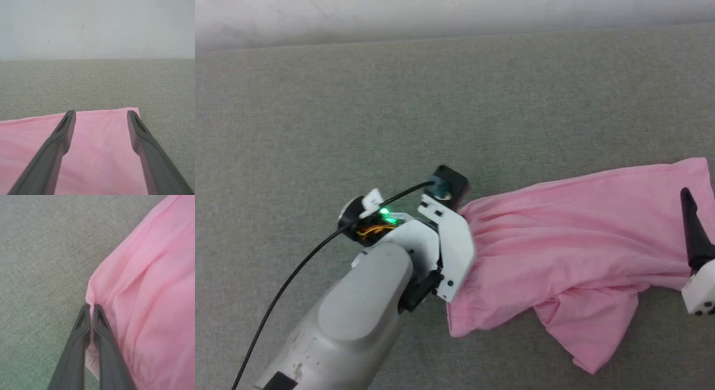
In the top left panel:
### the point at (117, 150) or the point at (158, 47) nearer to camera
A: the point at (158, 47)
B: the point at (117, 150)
B: the point at (117, 150)

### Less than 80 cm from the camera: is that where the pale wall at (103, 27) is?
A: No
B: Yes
B: Yes

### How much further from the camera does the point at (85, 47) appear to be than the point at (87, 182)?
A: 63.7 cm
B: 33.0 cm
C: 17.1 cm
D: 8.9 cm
B: 33.0 cm

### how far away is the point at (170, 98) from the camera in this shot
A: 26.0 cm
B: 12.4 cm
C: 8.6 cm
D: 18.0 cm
A: 26.0 cm

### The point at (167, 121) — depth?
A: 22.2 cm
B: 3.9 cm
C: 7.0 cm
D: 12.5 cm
A: 22.2 cm

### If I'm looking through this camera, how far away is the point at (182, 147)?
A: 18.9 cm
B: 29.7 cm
A: 18.9 cm

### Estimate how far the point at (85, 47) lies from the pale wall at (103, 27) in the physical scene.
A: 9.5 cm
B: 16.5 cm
A: 9.5 cm

